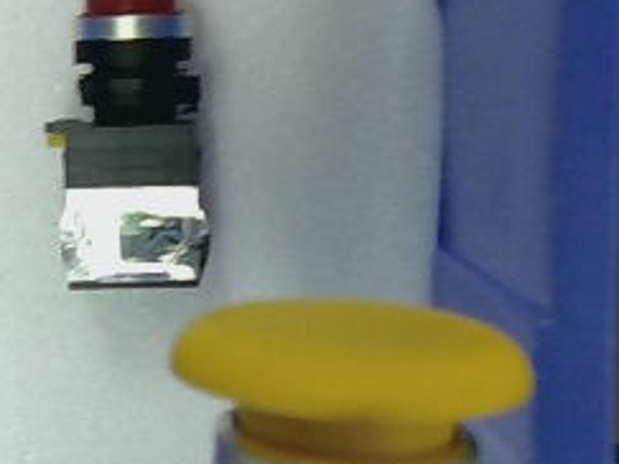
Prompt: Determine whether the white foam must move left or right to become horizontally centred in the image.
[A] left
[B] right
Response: B

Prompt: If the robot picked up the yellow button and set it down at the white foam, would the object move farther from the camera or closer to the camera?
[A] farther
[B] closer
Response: A

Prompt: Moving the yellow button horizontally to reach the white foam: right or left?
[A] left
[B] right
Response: A

